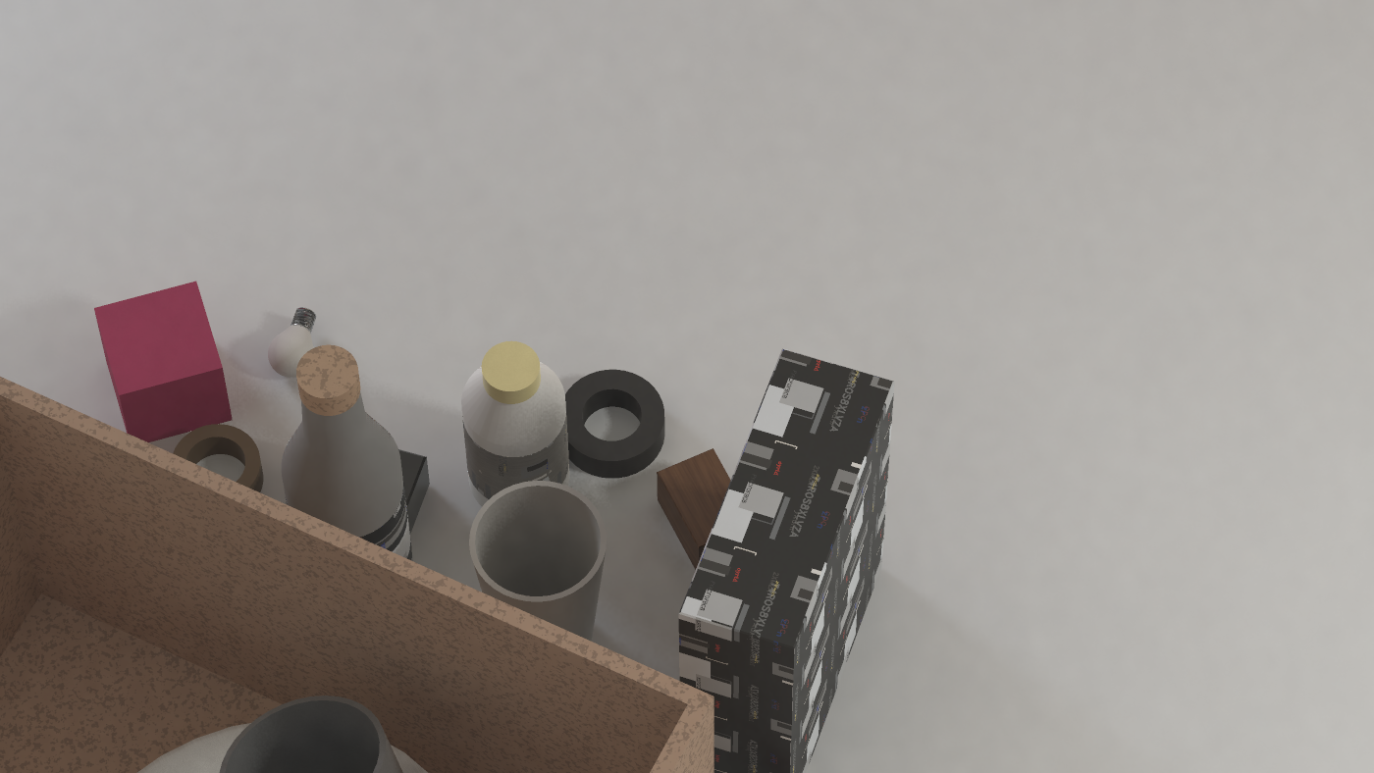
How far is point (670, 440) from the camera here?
7.952 ft

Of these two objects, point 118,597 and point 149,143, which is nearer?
point 118,597

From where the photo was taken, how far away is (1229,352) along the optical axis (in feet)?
8.037

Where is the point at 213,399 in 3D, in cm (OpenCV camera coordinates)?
(-25.3, 0.7, 240.8)

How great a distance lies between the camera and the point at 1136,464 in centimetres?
241.5

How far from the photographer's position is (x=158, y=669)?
235.3cm

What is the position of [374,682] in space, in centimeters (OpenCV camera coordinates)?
(-15.7, 14.8, 225.9)

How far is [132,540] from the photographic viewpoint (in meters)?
2.256

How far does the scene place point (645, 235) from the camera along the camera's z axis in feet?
8.165

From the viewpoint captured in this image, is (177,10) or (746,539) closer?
(746,539)

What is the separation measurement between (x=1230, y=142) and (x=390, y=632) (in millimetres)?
607

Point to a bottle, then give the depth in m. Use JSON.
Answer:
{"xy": [513, 422], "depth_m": 2.323}

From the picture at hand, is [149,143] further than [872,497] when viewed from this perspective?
Yes

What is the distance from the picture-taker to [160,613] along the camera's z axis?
2320 mm

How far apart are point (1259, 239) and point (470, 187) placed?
437 mm

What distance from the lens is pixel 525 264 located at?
2.480 metres

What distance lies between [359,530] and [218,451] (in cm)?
18.5

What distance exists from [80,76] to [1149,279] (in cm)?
61.1

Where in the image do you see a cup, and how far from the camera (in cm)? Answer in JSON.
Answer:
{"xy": [542, 552], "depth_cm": 233.3}
